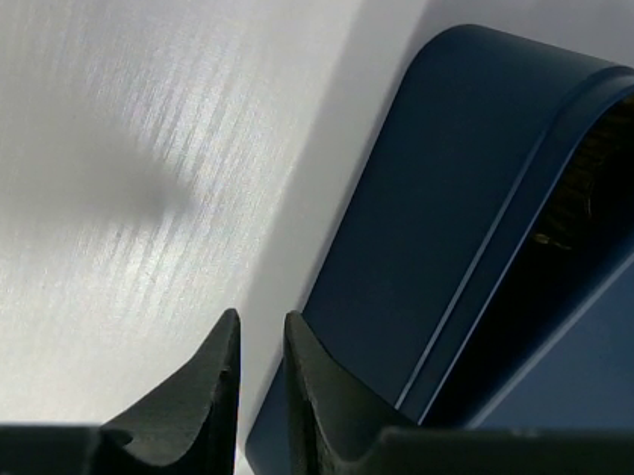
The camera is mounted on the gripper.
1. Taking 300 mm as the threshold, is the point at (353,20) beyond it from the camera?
nope
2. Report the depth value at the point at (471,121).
~158 mm
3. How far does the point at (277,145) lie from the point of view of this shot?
~169 mm
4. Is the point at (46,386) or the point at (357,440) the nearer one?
the point at (357,440)
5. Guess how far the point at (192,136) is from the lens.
~154 mm
